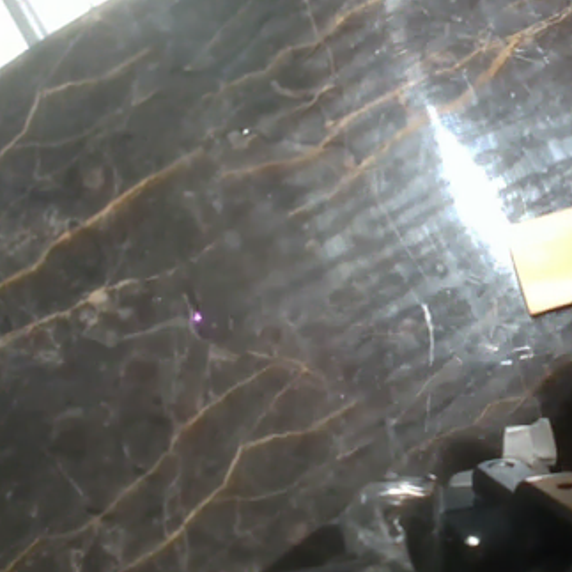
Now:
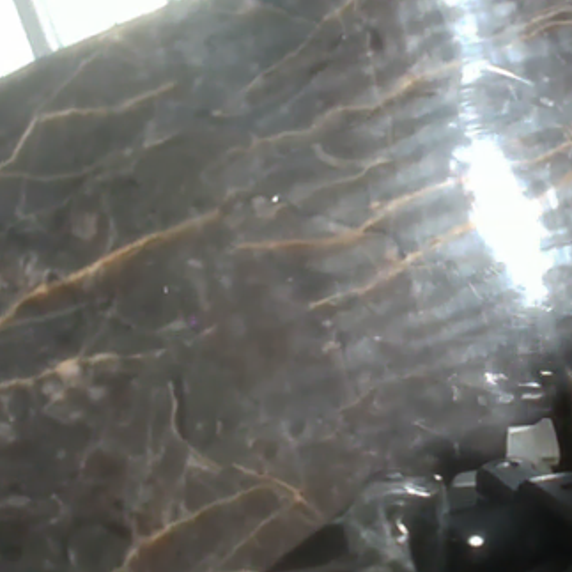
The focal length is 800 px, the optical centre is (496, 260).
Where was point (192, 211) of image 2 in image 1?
[180, 152]
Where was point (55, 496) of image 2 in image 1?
[104, 403]
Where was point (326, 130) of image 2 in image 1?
[279, 68]
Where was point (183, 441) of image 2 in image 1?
[203, 340]
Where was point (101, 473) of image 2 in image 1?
[139, 377]
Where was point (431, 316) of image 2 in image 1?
[389, 207]
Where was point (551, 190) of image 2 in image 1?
[470, 90]
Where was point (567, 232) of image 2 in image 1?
[488, 122]
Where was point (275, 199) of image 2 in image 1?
[246, 131]
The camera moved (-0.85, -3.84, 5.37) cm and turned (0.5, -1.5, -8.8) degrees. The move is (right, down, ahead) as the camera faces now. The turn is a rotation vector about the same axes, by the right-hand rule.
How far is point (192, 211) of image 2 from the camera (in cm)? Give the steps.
In image 1: (180, 152)
Lens distortion: small
Without the rotation = (180, 152) rotated by (-0.5, 1.5, 8.8) degrees = (224, 115)
Parallax in y = 115 - 211 = -96 px
Pixels from centre = 115 - 260 = -145 px
Depth = (focal length × move down - pixels from centre × move ahead) / parallax = (800 × (-3.84) - (-145) × 5.37) / (-96) = (-3072 - (-778.65)) / (-96) = -2293.35 / (-96) = 23.9 cm
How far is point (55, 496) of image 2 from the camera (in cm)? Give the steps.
In image 1: (104, 403)
Lens distortion: small
Without the rotation = (104, 403) rotated by (-0.5, 1.5, 8.8) degrees = (112, 349)
Parallax in y = 349 - 496 = -147 px
Pixels from centre = 349 - 260 = 89 px
Depth = (focal length × move down - pixels from centre × move ahead) / parallax = (800 × (-3.84) - 89 × 5.37) / (-147) = (-3072 - 477.93) / (-147) = -3549.93 / (-147) = 24.1 cm
